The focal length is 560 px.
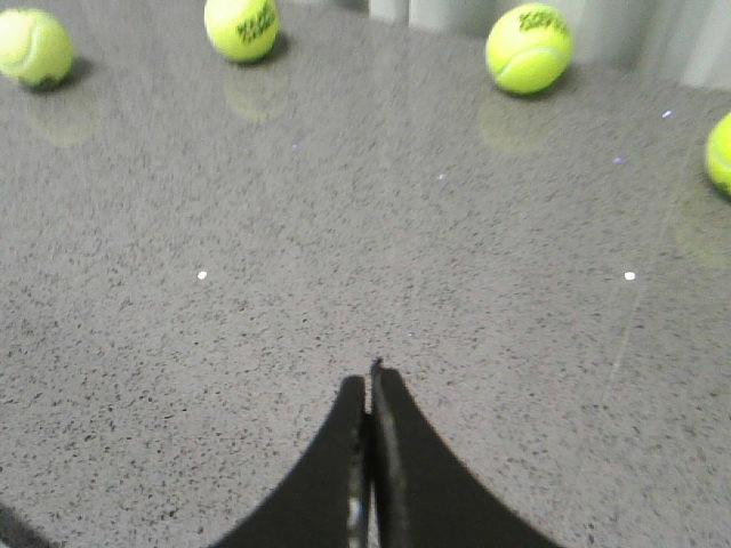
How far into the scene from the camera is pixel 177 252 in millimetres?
392

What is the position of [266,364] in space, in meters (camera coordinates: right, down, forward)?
(-0.056, 0.061, 0.328)

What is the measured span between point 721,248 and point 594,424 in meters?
0.165

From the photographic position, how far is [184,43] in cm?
58.5

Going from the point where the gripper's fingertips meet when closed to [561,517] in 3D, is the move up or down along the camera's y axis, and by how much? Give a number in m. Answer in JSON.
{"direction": "down", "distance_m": 0.088}

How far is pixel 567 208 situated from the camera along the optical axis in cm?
40.3

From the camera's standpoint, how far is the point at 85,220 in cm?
41.8

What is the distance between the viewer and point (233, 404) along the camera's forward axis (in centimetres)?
31.3

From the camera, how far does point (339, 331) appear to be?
341mm

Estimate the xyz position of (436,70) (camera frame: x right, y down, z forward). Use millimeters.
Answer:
(71, -180, 533)

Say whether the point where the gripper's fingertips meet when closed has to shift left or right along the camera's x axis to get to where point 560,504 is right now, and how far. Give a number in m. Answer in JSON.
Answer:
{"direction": "right", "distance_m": 0.091}

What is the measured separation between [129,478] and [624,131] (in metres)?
0.428

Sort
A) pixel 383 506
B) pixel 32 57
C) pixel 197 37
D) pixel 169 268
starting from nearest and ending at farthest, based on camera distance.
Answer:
pixel 383 506, pixel 169 268, pixel 32 57, pixel 197 37

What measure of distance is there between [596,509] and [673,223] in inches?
8.38

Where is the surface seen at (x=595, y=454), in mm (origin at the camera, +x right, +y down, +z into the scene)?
(117, 97, 284)

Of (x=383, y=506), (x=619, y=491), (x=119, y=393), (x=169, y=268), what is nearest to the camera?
(x=383, y=506)

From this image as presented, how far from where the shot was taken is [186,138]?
48.0cm

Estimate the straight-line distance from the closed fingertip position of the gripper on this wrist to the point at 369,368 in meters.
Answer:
0.208

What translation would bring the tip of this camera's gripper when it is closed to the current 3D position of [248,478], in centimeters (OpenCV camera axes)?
(-6.0, 7.8, 16.8)

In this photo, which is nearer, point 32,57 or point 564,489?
point 564,489

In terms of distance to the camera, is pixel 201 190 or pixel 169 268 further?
pixel 201 190

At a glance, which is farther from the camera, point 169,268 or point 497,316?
point 169,268

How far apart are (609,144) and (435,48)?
0.666 feet

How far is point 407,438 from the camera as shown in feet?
0.281

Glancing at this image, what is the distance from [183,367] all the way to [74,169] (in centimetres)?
22.6

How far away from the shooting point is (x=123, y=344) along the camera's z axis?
343mm
